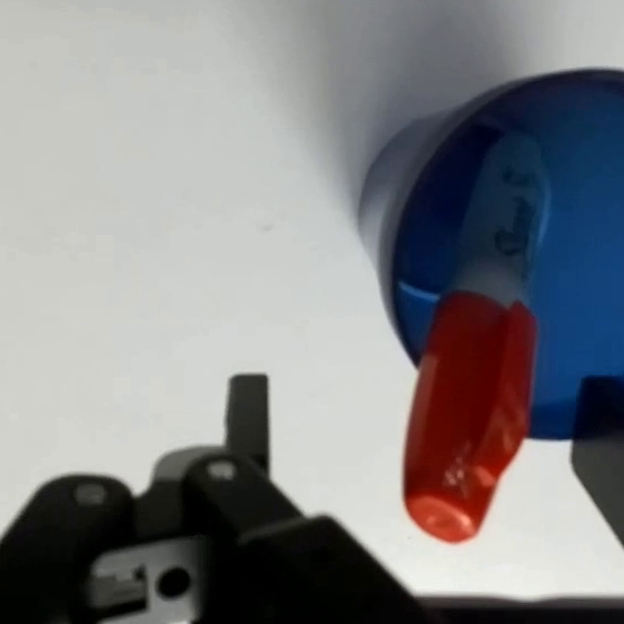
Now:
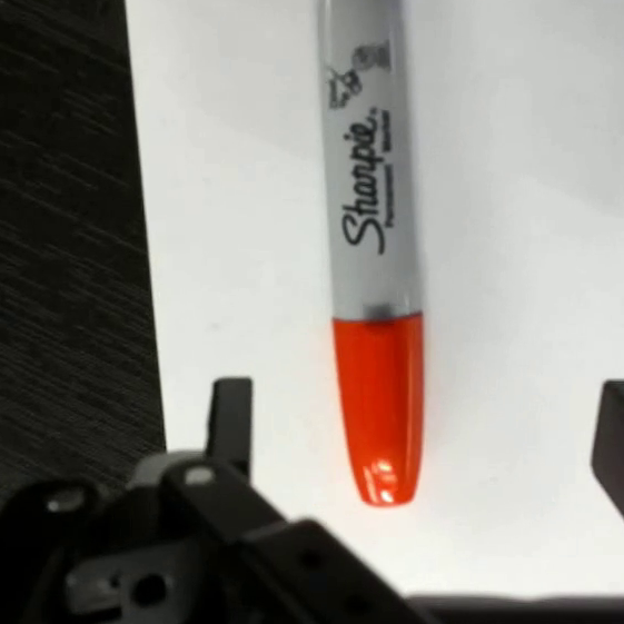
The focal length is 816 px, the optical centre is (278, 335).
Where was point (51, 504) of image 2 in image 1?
on the gripper
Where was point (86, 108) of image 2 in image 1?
out of view
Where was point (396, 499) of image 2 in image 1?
hidden
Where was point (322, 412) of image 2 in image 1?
hidden
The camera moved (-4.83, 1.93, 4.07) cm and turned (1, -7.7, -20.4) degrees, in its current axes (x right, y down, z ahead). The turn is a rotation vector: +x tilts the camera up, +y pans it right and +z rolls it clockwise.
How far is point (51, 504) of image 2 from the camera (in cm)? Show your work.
Same point in image 1: it moves with the camera, so can't triangulate
Depth ≈ 10.9 cm
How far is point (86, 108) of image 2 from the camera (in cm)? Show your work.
Same point in image 1: out of view, so can't triangulate
Depth ≈ 82.4 cm
